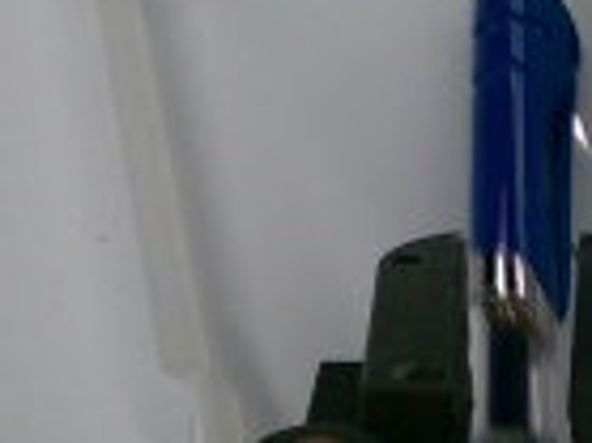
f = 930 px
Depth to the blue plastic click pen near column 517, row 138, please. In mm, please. 105 mm
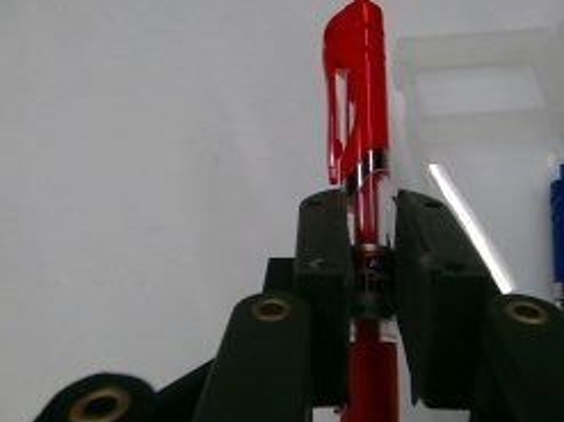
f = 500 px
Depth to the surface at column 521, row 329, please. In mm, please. 60 mm
